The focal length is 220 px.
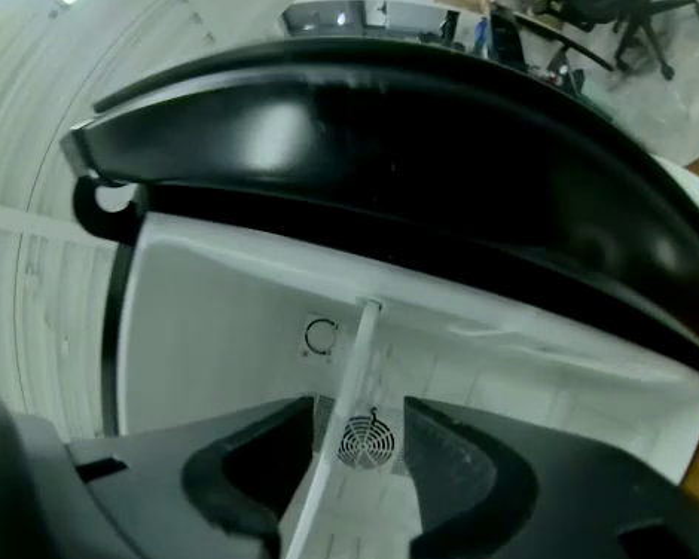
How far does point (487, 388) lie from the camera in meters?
0.258

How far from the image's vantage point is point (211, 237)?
3.44 inches

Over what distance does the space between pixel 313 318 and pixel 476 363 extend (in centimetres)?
22.8

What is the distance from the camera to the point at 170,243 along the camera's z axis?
0.094 metres

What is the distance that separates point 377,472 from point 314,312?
250 millimetres

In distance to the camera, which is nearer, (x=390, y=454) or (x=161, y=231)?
(x=161, y=231)

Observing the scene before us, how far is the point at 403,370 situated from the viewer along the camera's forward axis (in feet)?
0.897

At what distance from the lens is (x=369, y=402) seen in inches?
10.75

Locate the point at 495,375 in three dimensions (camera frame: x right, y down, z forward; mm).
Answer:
(200, 129, 258)

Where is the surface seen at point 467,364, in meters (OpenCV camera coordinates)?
(0.157, 0.112, 0.264)

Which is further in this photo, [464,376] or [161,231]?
[464,376]

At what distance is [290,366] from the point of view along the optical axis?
0.288 meters

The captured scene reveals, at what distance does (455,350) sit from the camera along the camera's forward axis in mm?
268

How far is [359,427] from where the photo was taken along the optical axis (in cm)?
26.3

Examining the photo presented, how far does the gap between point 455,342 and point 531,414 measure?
0.173 m

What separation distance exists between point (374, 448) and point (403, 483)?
8.3 centimetres

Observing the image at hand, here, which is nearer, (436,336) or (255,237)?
(255,237)
